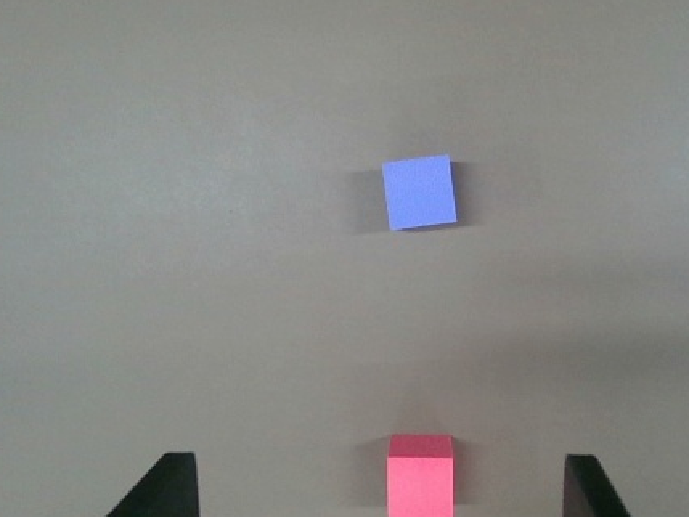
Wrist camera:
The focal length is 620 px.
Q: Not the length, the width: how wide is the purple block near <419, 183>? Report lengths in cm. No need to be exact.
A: 6cm.
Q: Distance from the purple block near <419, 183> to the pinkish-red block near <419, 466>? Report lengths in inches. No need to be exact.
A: 10in.
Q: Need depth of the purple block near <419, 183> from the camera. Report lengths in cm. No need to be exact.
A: 55cm.
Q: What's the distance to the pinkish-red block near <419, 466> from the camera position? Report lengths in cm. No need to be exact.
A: 58cm.
